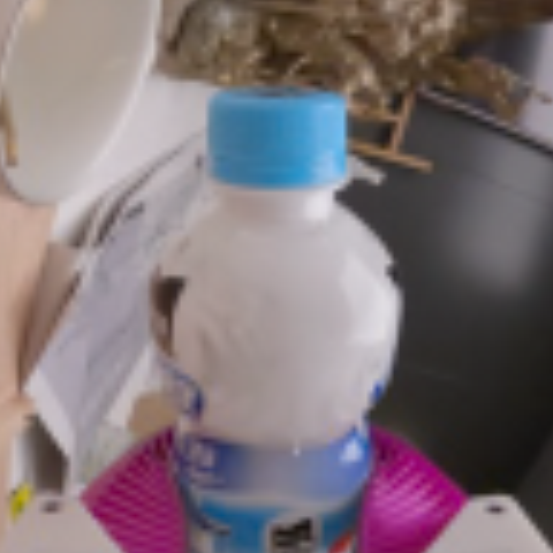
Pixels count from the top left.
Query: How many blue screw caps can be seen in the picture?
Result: Just one
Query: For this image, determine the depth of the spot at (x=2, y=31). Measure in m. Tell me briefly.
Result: Its depth is about 0.08m.
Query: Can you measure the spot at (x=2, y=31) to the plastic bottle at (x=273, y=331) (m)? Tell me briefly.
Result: About 0.08m.
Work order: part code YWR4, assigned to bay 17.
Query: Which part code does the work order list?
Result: The work order lists part code YWR4.
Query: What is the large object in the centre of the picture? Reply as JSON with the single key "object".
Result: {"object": "plastic bottle"}
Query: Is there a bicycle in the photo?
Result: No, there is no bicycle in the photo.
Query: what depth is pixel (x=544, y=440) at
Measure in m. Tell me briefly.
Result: Somewhere near 2.67m.
